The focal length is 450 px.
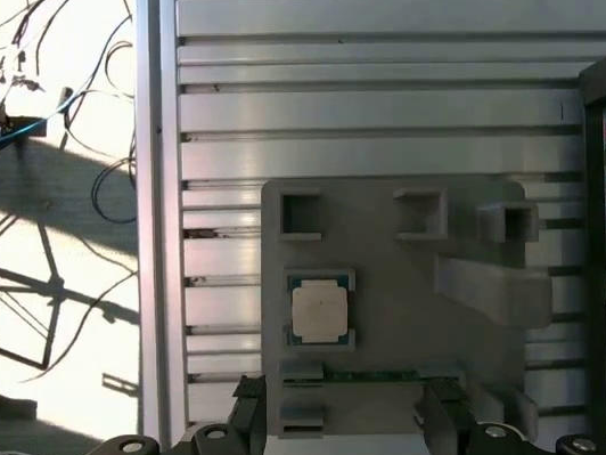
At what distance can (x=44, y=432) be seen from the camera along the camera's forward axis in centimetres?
122.4

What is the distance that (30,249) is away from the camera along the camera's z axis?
121.4 centimetres

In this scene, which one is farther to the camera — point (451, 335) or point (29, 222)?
point (29, 222)

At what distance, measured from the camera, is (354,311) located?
0.367m

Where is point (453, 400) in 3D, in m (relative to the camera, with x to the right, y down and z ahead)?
(0.041, 0.047, 0.121)

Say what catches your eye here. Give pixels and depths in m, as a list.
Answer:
- long green card (353,374): 0.365 m
- cpu (320,314): 0.353 m

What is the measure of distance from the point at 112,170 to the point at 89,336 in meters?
0.448

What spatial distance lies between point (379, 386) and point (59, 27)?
1.291 meters

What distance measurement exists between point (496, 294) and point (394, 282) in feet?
0.450

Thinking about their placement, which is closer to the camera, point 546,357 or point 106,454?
point 106,454

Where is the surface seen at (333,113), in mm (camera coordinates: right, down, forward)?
(25, -95, 372)

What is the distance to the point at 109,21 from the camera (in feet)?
3.971

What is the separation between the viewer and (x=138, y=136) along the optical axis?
1.225 feet

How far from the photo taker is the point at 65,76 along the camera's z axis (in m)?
1.213

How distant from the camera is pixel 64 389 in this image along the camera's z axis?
1.222 meters

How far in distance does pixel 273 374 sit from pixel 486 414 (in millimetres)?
169

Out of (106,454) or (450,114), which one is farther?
(450,114)

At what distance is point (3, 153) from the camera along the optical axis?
1208 millimetres
